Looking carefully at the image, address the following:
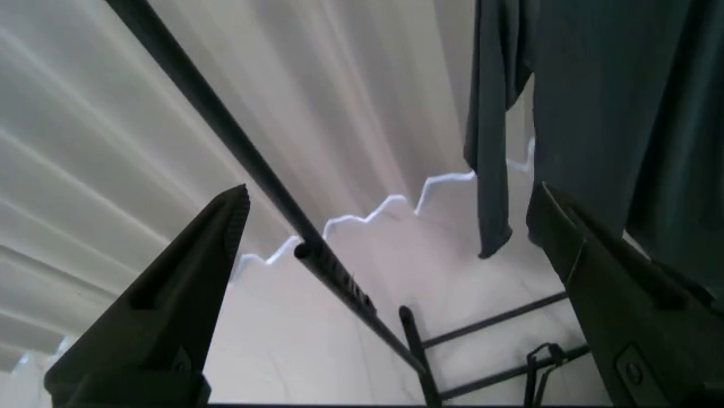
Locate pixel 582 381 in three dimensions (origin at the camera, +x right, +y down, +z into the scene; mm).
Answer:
(545, 429, 890)

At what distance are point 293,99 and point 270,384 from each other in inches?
34.22

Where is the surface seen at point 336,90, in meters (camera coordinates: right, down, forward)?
(-0.062, -0.319, 1.016)

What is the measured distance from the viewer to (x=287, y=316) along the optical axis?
1.270 metres

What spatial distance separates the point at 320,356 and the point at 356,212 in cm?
51.8

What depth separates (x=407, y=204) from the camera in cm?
135.8

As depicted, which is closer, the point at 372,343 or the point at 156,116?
the point at 156,116

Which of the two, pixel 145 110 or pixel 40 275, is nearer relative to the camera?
pixel 145 110

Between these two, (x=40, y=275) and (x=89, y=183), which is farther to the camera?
(x=40, y=275)

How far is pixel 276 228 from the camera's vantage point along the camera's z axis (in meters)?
1.348

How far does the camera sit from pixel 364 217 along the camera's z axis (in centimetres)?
139.9

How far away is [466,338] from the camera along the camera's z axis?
40.83 inches

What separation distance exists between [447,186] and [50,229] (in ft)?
4.175

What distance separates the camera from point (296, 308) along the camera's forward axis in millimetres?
1276

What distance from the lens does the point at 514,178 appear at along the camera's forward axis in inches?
50.78

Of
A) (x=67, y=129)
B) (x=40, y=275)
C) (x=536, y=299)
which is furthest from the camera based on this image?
(x=40, y=275)

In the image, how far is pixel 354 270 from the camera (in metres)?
1.288

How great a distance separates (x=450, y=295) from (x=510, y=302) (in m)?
0.171

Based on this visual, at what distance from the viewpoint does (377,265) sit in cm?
127.2

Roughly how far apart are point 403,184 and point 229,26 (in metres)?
0.731

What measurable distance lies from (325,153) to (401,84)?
0.310 m

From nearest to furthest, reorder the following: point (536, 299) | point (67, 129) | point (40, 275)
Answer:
point (67, 129), point (536, 299), point (40, 275)

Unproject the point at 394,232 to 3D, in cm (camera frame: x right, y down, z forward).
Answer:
(12.6, 9.8, 132.3)
